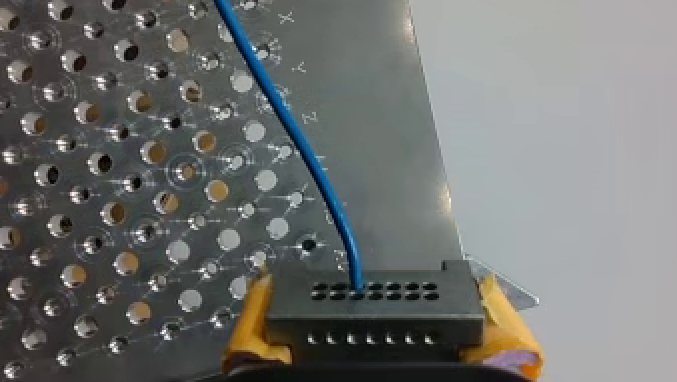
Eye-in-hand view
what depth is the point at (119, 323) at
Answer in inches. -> It's roughly 9.4 in from the lens.
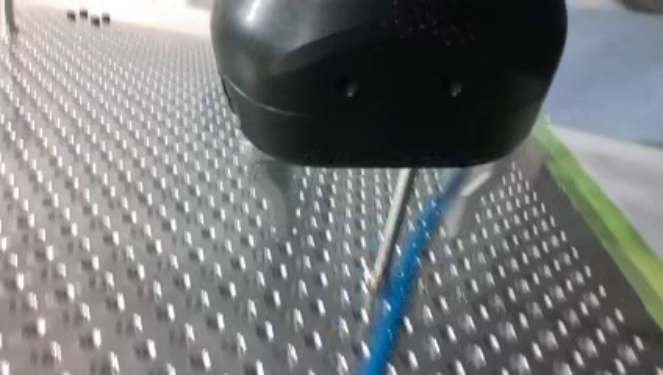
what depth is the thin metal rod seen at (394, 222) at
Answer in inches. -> It's roughly 8.8 in from the lens.
